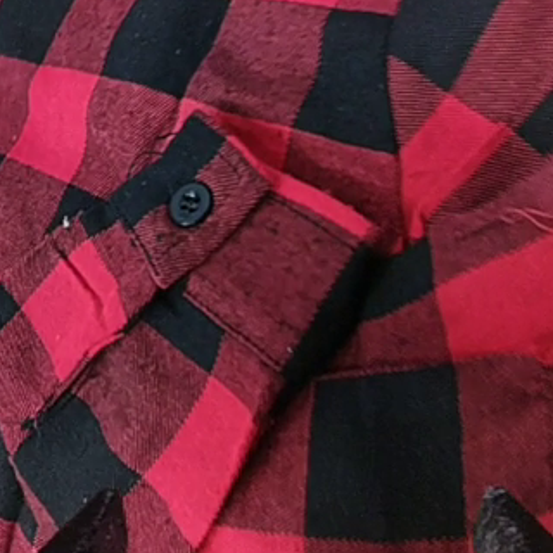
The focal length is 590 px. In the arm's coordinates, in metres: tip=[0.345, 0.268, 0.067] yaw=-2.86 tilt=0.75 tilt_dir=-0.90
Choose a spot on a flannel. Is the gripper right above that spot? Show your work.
Flannel: at (289, 192)
Spot straight below the gripper: (348, 486)
Error right in the image ≈ -0.017 m
Error up in the image ≈ 0.071 m
Image right, in the arm's axes = (cos(yaw), sin(yaw)) = (cos(-2.86), sin(-2.86)) = (-0.961, -0.278)
Image up, in the arm's axes = (-sin(yaw), cos(yaw)) = (0.278, -0.961)
Move = error right × image right + error up × image up = -0.017 × (-0.961, -0.278) + 0.071 × (0.278, -0.961) = (0.036, -0.064) m
Target = tip + move = (0.345, 0.268) + (0.036, -0.064) = (0.381, 0.204) m
Length of the move = √(0.036² + (-0.064)²) = 0.073 m
Lined up (within 0.02 m)? 0.073 ≥ 0.02, so no
